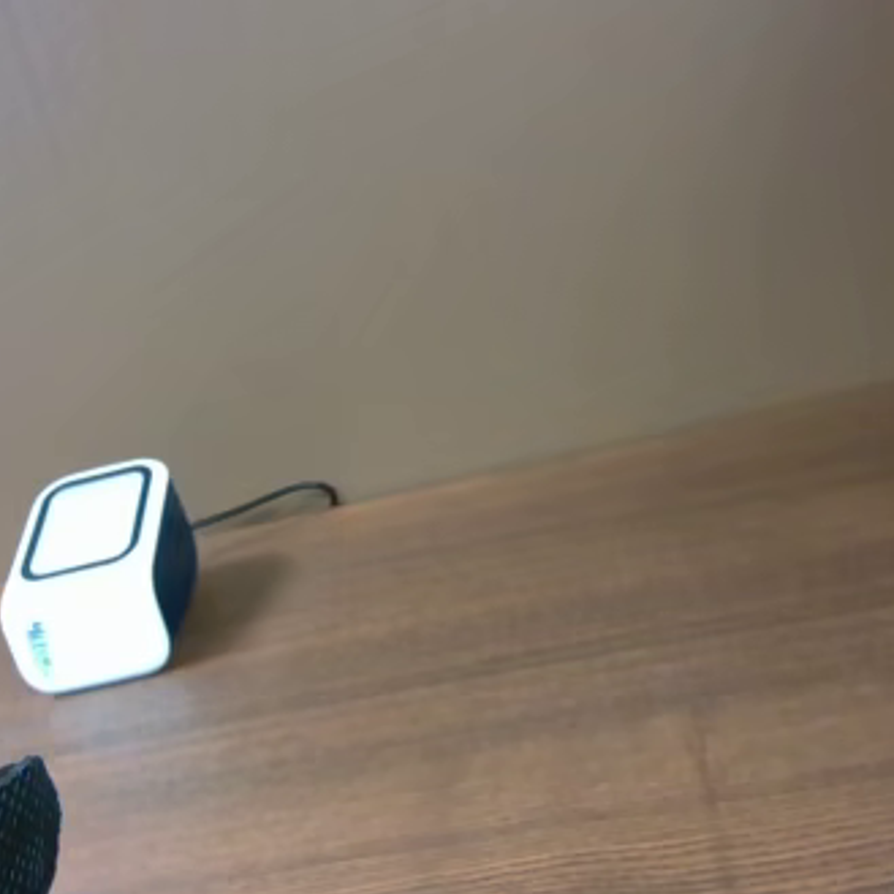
Operator question: is the white barcode scanner near column 104, row 566 on the right of the gripper?
No
how far do the fingers have to go forward to get to the white barcode scanner near column 104, row 566
35.0 cm more.
